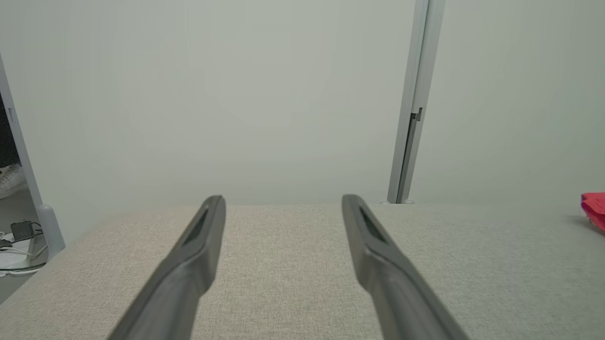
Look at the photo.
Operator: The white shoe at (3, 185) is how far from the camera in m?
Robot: about 1.449 meters
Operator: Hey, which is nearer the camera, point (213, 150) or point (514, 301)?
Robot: point (514, 301)
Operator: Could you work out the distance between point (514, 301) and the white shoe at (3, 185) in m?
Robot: about 2.148 meters
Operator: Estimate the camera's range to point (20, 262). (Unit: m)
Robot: about 0.966 meters
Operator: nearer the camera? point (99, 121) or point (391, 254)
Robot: point (391, 254)
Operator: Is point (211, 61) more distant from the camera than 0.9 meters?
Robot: nope
